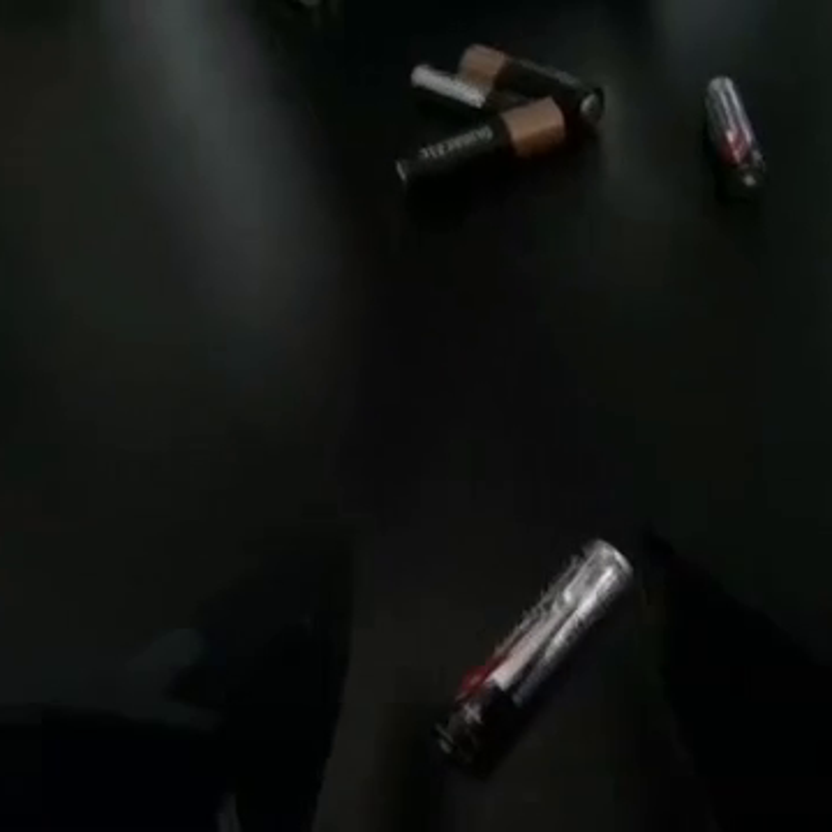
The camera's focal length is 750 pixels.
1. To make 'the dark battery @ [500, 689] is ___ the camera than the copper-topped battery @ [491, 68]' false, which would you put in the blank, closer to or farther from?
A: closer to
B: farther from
B
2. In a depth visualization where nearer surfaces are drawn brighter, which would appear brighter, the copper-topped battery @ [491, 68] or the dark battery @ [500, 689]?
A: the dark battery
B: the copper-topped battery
A
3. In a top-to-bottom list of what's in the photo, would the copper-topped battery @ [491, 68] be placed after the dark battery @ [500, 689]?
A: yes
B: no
B
